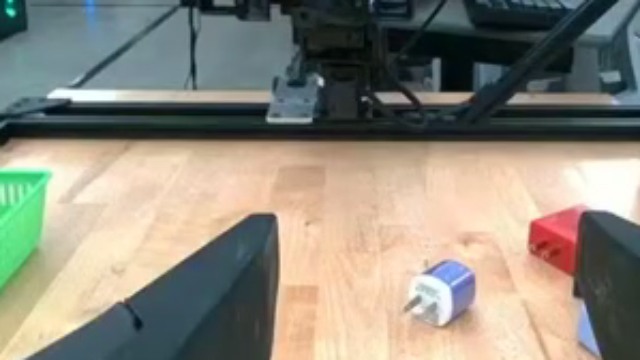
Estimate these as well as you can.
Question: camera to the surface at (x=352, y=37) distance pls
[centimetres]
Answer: 71.9 centimetres.

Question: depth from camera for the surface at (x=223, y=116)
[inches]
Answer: 31.9 inches.

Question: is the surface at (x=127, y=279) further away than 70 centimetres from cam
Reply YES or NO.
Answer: NO.

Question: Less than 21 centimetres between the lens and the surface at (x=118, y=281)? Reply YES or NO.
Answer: NO.

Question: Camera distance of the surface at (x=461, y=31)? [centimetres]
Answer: 99.6 centimetres.

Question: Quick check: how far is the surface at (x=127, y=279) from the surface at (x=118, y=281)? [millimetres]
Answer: 6 millimetres.

